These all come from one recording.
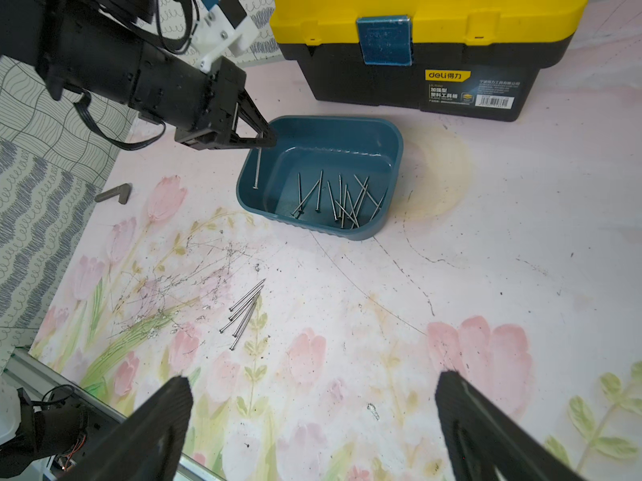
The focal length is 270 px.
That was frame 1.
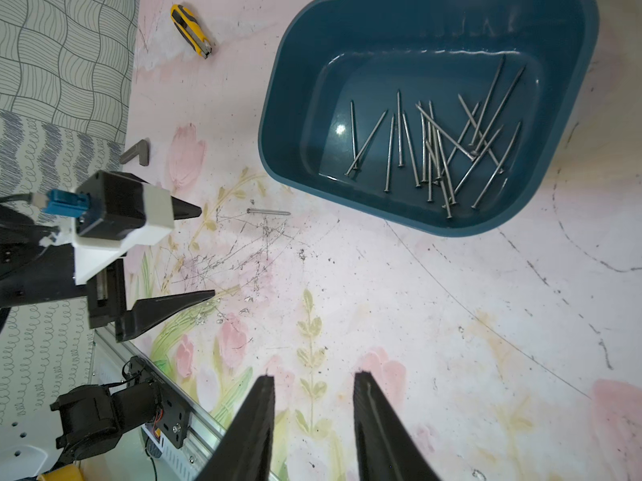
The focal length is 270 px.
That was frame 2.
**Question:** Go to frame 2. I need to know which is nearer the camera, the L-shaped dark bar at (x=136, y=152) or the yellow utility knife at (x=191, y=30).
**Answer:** the yellow utility knife

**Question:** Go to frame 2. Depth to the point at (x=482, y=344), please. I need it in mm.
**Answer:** 235 mm

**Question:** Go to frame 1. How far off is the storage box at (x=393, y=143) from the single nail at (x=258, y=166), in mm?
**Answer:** 223 mm

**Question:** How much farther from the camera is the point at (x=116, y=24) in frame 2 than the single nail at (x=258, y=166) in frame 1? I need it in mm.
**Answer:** 126 mm

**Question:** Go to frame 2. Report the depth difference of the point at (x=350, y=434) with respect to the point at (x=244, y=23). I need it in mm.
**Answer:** -97 mm

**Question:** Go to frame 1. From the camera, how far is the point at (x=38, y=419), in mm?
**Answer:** 407 mm

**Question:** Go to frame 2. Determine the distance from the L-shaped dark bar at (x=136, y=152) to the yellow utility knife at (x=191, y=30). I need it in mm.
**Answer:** 257 mm

